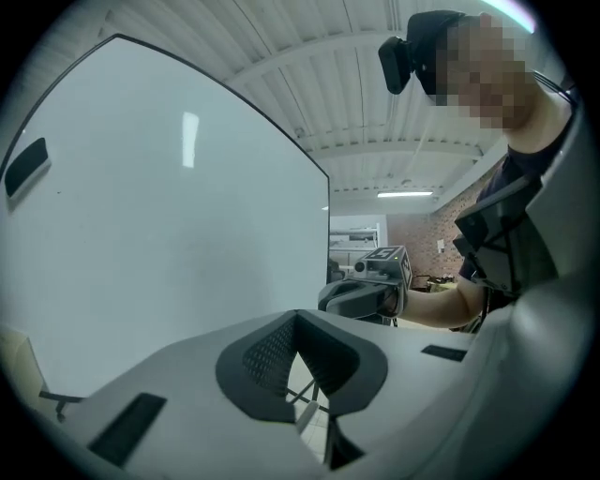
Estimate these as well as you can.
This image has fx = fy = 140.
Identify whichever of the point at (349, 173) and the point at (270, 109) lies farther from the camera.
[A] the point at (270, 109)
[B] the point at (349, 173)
[B]
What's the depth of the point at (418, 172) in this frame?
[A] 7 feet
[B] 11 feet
[A]
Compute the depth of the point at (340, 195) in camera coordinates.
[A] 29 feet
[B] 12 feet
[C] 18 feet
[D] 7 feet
[B]
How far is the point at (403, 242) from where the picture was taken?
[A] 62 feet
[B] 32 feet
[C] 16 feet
[C]
